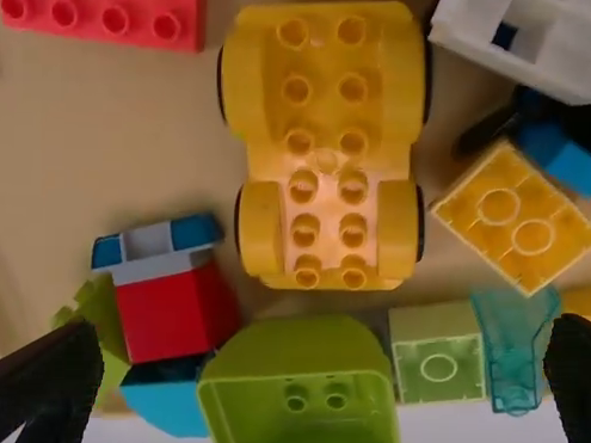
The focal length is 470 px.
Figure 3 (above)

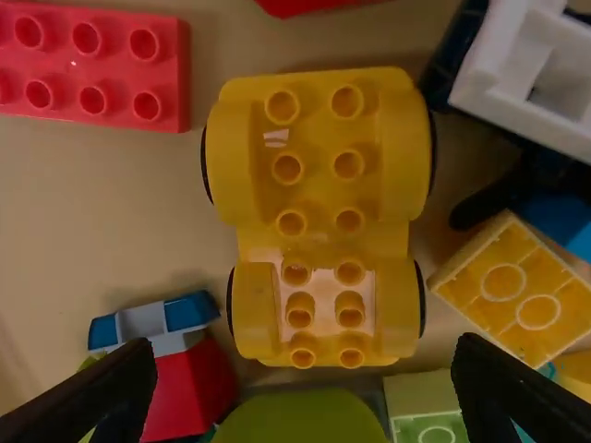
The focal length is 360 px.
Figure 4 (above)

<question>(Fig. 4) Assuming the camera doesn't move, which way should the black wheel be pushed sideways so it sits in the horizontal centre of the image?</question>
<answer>Right</answer>
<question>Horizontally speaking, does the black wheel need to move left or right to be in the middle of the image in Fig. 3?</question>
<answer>Left</answer>
